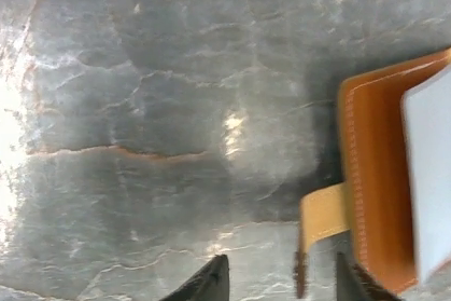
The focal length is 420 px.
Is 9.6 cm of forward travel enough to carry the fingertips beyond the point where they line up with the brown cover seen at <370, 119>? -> Yes
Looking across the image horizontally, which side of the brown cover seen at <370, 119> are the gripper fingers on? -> Left
